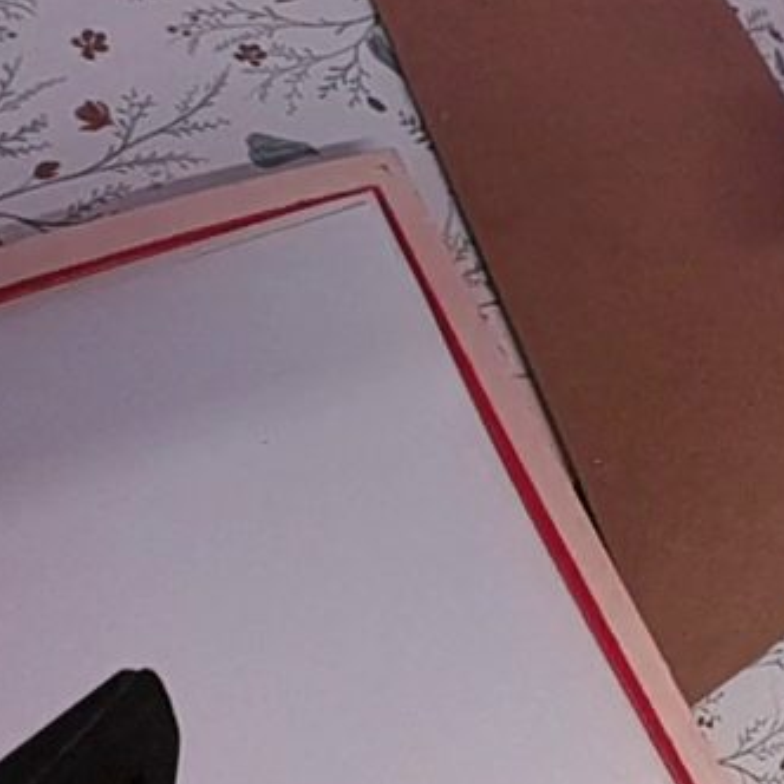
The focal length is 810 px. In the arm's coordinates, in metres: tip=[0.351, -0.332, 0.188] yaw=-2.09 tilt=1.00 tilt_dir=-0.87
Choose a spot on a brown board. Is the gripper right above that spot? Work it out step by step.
Brown board: at (726, 360)
Where the gripper would land: (244, 696)
Offset right in the picture: about 0.223 m
Offset up in the picture: about 0.168 m
Picture right, in the arm's axes = (cos(yaw), sin(yaw)) = (cos(-2.09), sin(-2.09)) = (-0.496, -0.868)
Picture up, in the arm's axes = (-sin(yaw), cos(yaw)) = (0.868, -0.496)
Move = offset right * picture right + offset up * picture up = 0.223 * (-0.496, -0.868) + 0.168 * (0.868, -0.496) = (0.035, -0.277) m
Goal = tip + move = (0.351, -0.332) + (0.035, -0.277) = (0.386, -0.609) m
Length of the move = sqrt(0.035^2 + (-0.277)^2) = 0.279 m
Lined up (within 0.02 m)? 0.279 >= 0.02, so no
